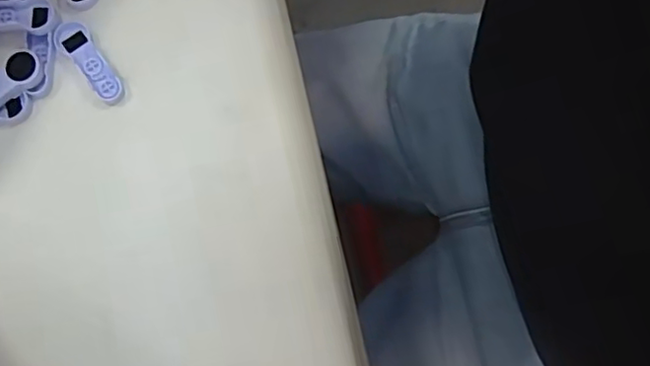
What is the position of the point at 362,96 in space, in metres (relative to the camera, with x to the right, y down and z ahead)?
(0.029, -0.073, 0.517)

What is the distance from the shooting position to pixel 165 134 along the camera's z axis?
30.6cm

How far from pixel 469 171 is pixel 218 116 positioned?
0.242m

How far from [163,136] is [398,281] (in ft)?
0.984

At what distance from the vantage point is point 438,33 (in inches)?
19.99

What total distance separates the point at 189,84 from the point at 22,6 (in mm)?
98

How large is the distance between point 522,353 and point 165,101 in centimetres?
30.0

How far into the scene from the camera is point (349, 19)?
110.5 centimetres

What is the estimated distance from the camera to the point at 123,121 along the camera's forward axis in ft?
0.997

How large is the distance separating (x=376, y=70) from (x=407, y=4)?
25.97 inches

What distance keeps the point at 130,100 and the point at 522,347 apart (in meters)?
0.312

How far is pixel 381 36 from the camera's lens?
1.742 ft

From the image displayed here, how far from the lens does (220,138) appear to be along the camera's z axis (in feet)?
1.025

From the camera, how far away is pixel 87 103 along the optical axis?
302 millimetres

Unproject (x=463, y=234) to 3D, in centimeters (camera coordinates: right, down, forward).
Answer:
(9.9, 3.6, 49.2)

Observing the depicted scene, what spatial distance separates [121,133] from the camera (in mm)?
303

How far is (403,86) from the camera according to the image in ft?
1.678

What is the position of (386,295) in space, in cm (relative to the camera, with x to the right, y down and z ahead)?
(4.7, 9.1, 54.0)
